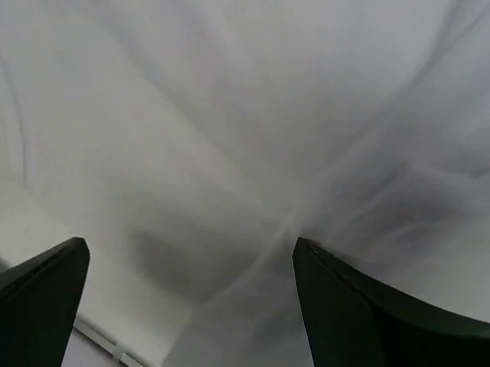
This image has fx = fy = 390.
| the white fabric at (232, 351) distance (gripper tips) | 7.6 centimetres |
